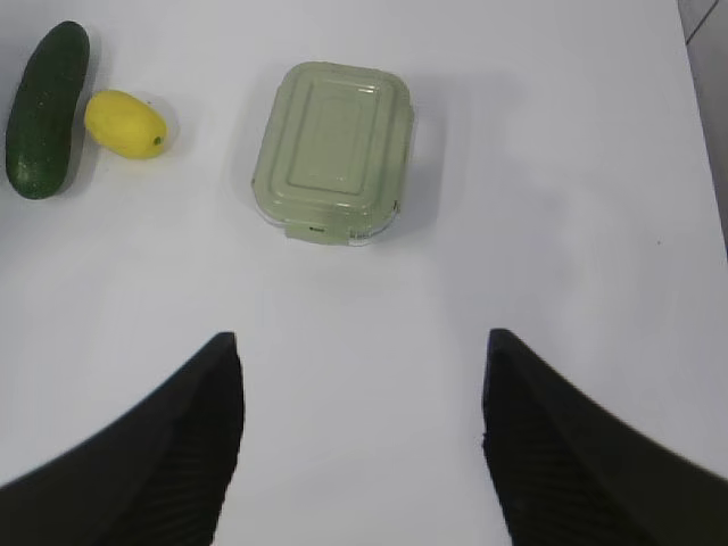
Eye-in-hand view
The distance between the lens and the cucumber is 0.454 metres.
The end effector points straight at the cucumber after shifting 0.242 metres to the left and 0.009 metres up.
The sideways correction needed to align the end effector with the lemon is 0.176 metres to the left.
